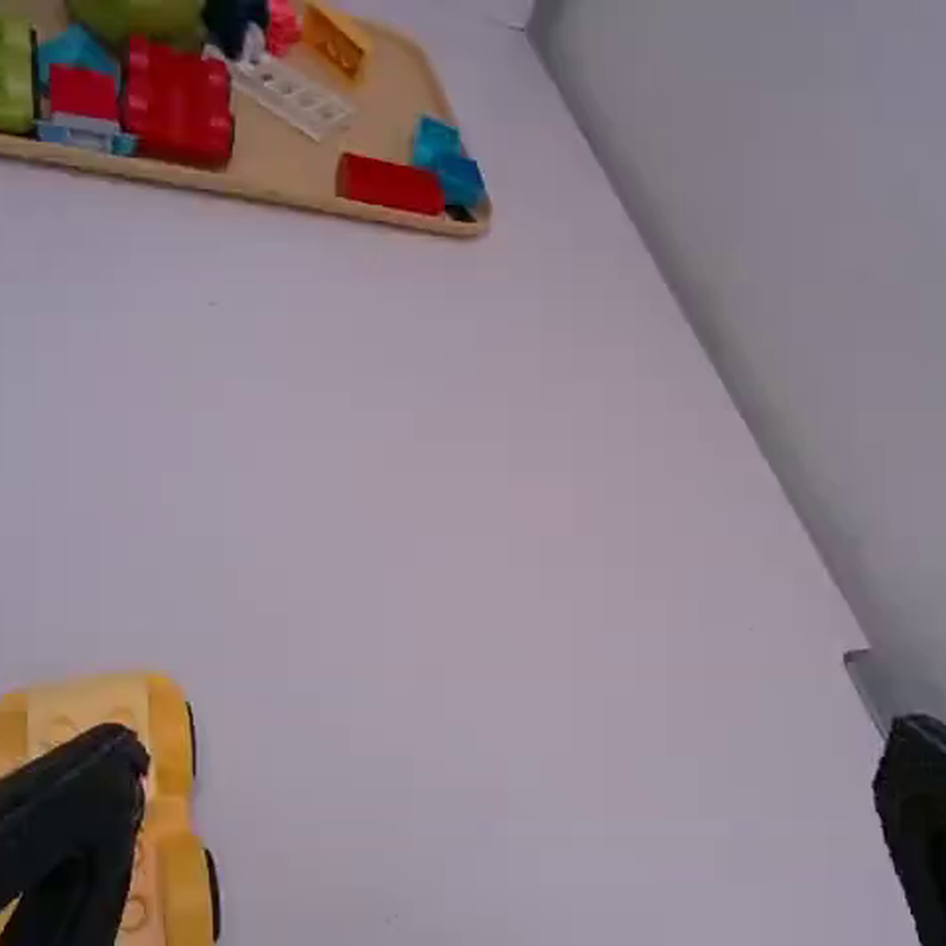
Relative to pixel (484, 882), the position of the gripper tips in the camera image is higher.
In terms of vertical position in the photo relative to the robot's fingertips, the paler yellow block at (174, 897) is further down.
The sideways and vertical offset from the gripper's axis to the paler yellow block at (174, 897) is 9.6 centimeters left and 12.7 centimeters down.
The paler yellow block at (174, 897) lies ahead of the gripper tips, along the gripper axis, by 7.2 centimeters.
